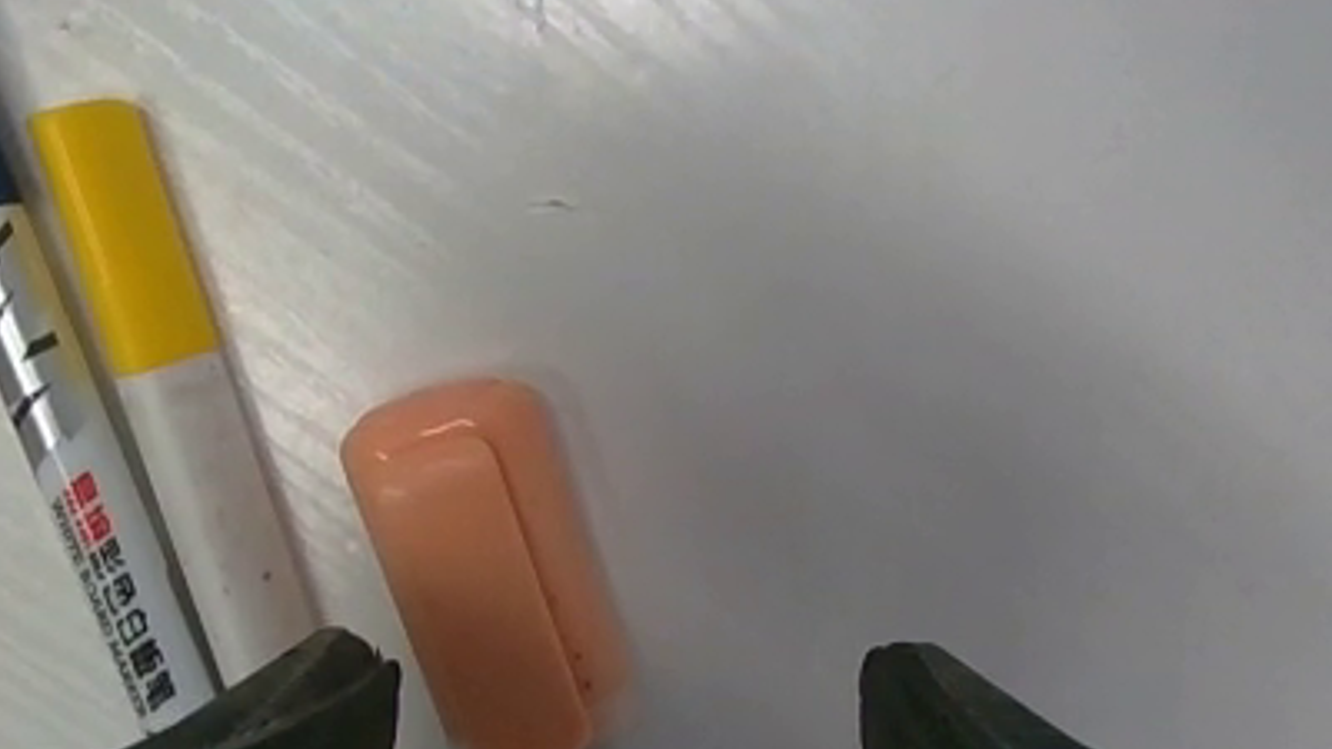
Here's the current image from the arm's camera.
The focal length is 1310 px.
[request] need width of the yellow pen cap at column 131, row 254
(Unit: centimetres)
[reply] 1.2
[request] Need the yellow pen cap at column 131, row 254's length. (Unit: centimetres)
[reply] 3.0
